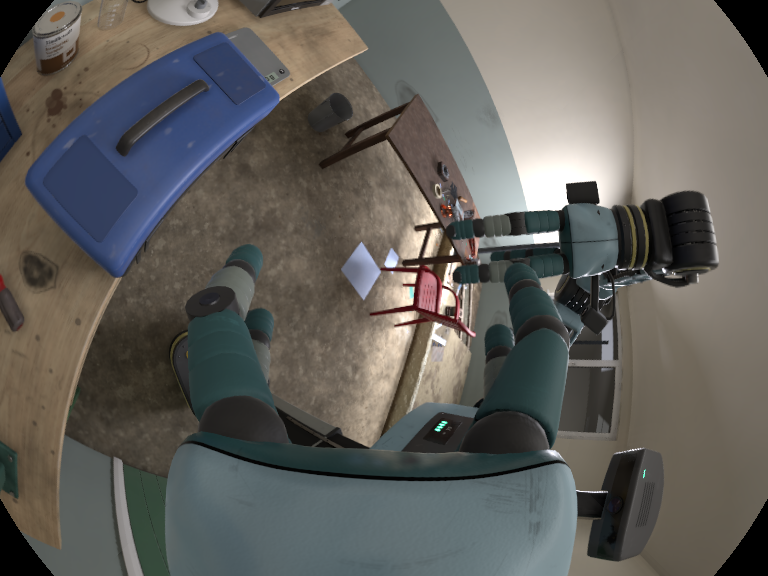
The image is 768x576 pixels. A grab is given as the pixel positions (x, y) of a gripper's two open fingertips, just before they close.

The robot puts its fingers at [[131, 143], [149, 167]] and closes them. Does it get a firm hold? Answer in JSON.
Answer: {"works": false, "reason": "finger_hits_object"}

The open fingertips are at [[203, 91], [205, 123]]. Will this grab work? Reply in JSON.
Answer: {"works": false, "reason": "finger_hits_object"}

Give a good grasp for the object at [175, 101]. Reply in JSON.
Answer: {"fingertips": [[155, 104], [172, 122]]}

